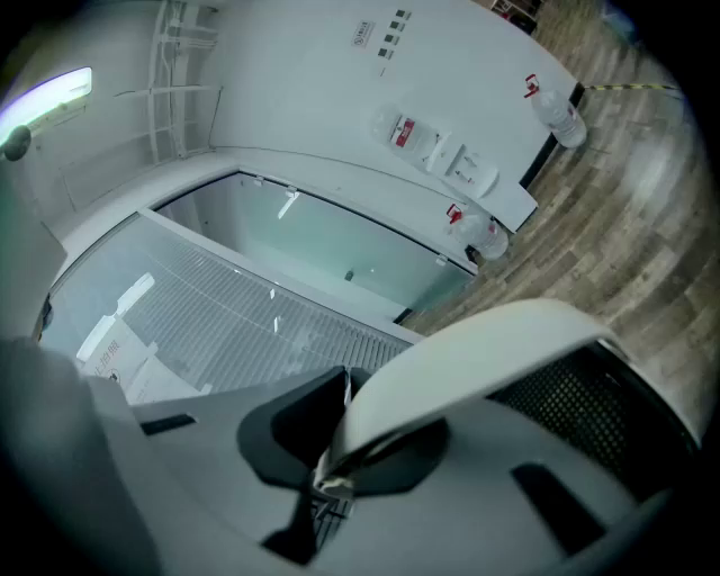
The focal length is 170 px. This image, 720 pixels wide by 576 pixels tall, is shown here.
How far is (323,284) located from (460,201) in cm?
189.4

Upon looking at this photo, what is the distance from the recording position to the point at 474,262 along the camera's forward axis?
1376 mm

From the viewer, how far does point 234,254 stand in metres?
0.59

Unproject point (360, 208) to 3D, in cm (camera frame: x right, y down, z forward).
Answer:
(2.6, -60.7, 124.8)

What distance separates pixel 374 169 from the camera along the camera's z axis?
1207mm

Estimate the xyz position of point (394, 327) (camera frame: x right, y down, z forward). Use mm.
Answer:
(141, 155, 630)

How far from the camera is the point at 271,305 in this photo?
56.1 cm

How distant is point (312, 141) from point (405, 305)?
194.8 centimetres

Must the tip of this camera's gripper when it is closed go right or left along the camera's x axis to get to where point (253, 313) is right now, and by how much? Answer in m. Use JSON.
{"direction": "left", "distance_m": 0.344}

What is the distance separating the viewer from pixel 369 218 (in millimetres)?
1273

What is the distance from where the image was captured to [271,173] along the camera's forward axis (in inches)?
47.46

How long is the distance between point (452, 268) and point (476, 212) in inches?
19.58

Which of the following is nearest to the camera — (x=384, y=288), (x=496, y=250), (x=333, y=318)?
(x=333, y=318)

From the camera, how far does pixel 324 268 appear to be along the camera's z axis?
2.01 meters

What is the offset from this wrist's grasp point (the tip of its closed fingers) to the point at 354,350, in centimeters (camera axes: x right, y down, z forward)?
(-0.1, 16.6, 46.4)

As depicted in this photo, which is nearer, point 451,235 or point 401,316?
point 451,235

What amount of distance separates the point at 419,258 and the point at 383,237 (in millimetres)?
356

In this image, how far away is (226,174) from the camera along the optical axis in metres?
1.14

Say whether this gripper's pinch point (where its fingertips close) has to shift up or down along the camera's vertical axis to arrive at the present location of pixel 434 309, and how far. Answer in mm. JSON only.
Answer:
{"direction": "down", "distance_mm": 194}

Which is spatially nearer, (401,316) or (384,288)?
(384,288)

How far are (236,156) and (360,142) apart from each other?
4.392 feet

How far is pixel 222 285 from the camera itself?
0.53 m

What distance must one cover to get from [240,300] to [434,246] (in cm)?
134.0

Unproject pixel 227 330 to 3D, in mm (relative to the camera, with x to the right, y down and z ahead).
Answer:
(-412, 137, 460)

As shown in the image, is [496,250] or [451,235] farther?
[451,235]

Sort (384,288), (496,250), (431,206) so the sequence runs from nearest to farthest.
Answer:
(496,250)
(431,206)
(384,288)

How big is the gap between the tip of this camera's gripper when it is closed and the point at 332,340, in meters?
0.48
